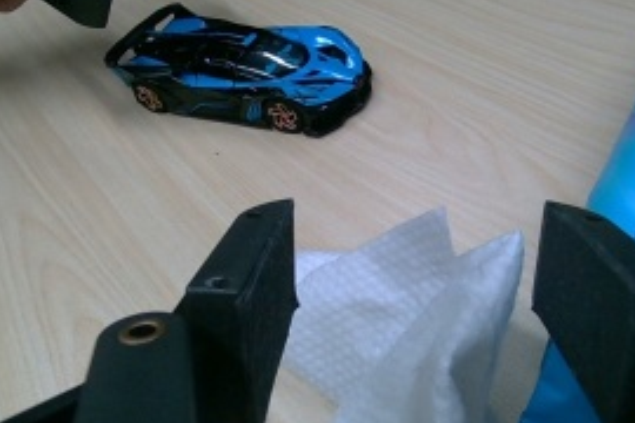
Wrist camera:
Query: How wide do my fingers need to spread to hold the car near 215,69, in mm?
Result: 57 mm
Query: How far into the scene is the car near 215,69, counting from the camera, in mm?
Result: 276 mm
